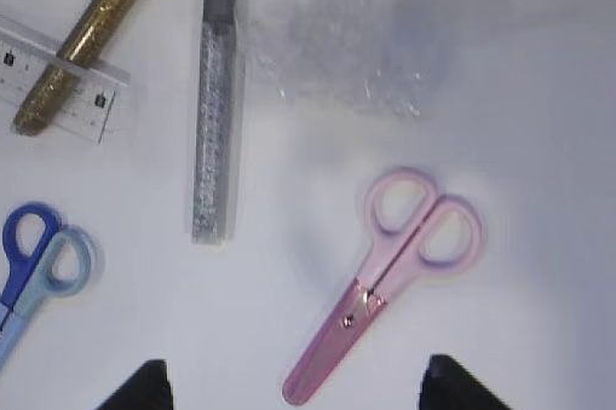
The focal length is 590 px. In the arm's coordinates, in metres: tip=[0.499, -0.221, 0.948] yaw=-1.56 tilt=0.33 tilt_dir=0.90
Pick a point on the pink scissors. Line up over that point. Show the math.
Pink scissors: at (383, 281)
Going straight down, the gripper lands at: (372, 234)
Offset right in the image ≈ 0.006 m
Offset up in the image ≈ -0.021 m
Image right, in the arm's axes = (cos(yaw), sin(yaw)) = (cos(-1.56), sin(-1.56)) = (0.011, -1.000)
Image up, in the arm's axes = (-sin(yaw), cos(yaw)) = (1.000, 0.011)
Move = offset right × image right + offset up × image up = 0.006 × (0.011, -1.000) + (-0.021) × (1.000, 0.011) = (-0.021, -0.006) m
Goal = tip + move = (0.499, -0.221) + (-0.021, -0.006) = (0.478, -0.227) m
Distance to move = √((-0.021)² + (-0.006)²) = 0.022 m
Lined up before the move (within 0.02 m)? 0.022 ≥ 0.02, so no
